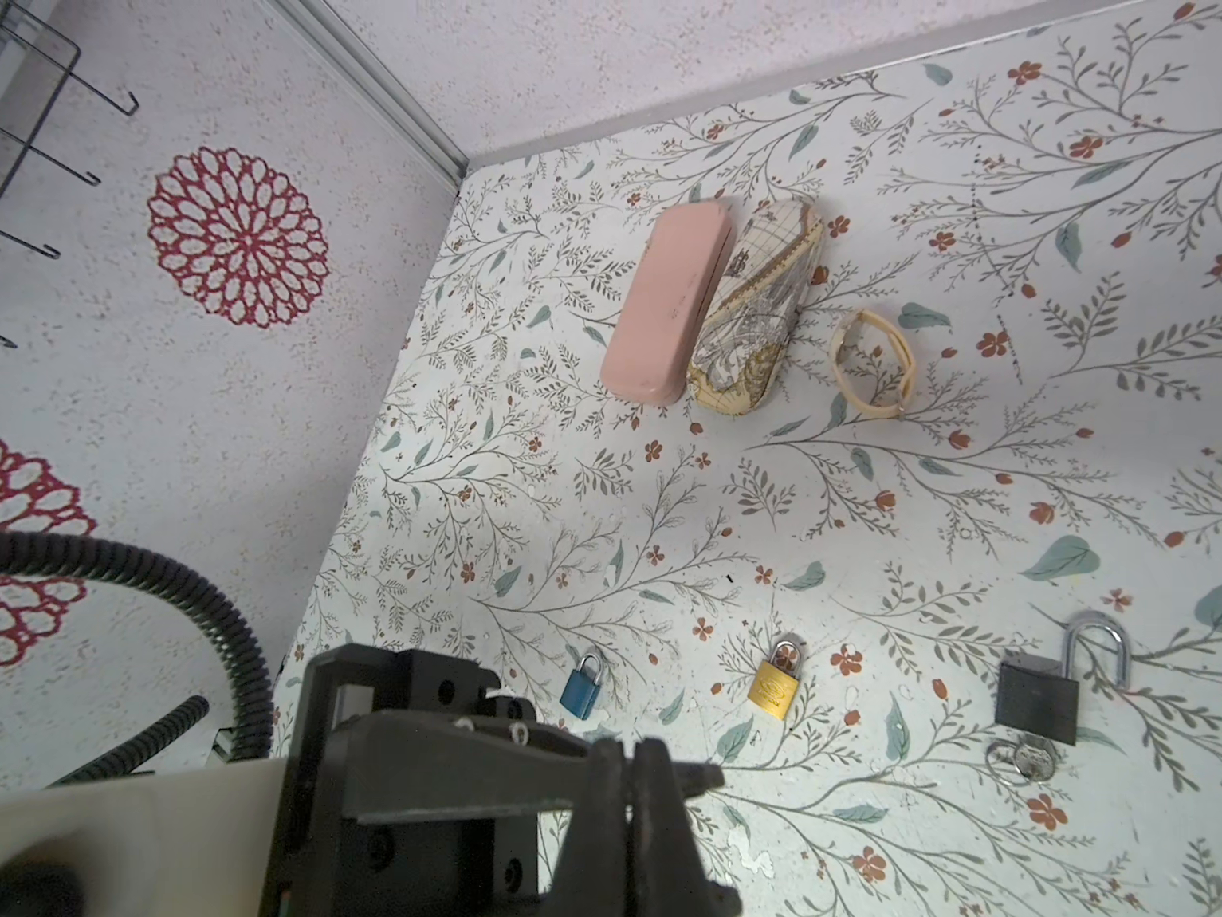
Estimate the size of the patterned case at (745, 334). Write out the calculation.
Real size ≈ 16.5 cm
Endpoints: (716, 410), (800, 195)
Size in pixels = √((800 - 716)² + (410 - 195)²) = 231 px
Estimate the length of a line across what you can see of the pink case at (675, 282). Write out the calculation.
Real size ≈ 16.7 cm
Endpoints: (634, 401), (704, 202)
Size in pixels = √((704 - 634)² + (401 - 202)²) = 211 px
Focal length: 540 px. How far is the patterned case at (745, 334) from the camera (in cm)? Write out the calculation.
Distance = focal length · real size / size in pixels = 540 · 16.5 / 231 = 38.6 cm
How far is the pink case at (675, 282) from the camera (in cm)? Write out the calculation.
Distance = focal length · real size / size in pixels = 540 · 16.7 / 211 = 42.7 cm
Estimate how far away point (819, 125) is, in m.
0.446
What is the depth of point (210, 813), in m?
0.112
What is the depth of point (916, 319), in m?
0.357
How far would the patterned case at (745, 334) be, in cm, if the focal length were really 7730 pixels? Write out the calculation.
Distance = focal length · real size / size in pixels = 7730 · 16.5 / 231 = 552.1 cm
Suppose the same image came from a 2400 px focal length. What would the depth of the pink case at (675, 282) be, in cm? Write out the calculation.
Distance = focal length · real size / size in pixels = 2400 · 16.7 / 211 = 190.0 cm
